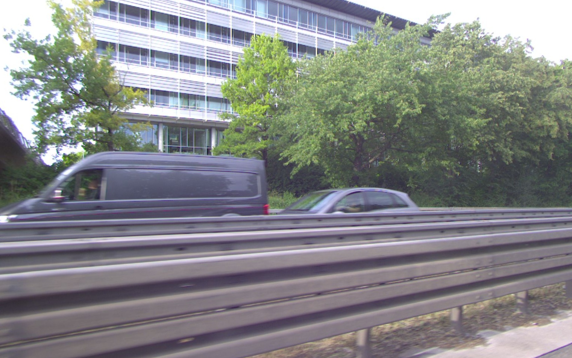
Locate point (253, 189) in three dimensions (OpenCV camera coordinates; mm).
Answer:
(-930, 275, 10407)

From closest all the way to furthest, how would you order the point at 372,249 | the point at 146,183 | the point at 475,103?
the point at 372,249, the point at 146,183, the point at 475,103

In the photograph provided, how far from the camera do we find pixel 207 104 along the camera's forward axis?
3636 cm

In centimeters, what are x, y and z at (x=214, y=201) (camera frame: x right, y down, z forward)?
(-191, 56, 974)

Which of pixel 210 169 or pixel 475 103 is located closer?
pixel 210 169

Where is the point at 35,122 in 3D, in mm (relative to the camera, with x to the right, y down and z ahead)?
(-14462, -3103, 20907)

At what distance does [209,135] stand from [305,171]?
1243cm

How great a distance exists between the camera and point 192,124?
119 ft

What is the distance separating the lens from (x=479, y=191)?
28935 millimetres

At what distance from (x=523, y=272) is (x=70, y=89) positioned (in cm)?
2321

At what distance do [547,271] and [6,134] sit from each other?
25.5 meters

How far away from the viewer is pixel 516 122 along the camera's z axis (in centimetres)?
2647

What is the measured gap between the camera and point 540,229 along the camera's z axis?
4433 millimetres

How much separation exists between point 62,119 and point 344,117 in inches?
601

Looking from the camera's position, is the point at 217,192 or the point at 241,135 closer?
the point at 217,192

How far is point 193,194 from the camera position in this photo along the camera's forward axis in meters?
9.49

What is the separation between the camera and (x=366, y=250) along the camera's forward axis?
9.52ft

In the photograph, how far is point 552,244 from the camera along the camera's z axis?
459 cm

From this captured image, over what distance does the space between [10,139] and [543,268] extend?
1057 inches

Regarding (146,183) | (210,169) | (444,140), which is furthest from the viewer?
(444,140)

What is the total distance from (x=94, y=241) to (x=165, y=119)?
32683 millimetres

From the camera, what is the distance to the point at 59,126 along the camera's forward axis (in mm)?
19901

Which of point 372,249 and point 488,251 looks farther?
point 488,251
